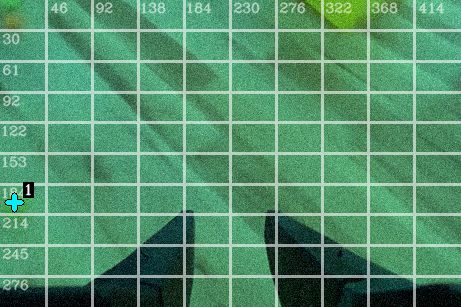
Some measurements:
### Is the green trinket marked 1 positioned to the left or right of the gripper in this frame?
Left.

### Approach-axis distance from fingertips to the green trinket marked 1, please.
16.2 cm.

